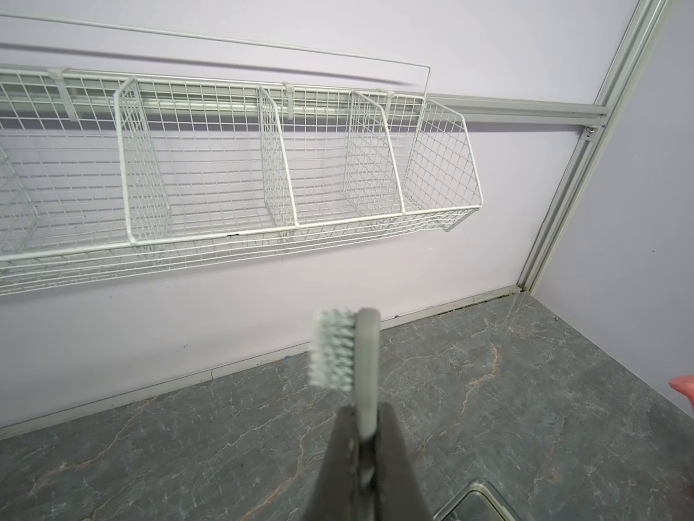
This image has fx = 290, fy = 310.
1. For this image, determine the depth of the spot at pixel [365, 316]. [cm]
7.7cm
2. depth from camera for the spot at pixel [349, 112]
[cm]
35.2cm
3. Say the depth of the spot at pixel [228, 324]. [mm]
480mm
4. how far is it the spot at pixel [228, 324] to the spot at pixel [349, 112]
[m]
0.351m
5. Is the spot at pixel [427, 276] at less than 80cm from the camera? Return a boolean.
true
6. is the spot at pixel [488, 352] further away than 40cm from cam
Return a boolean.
true
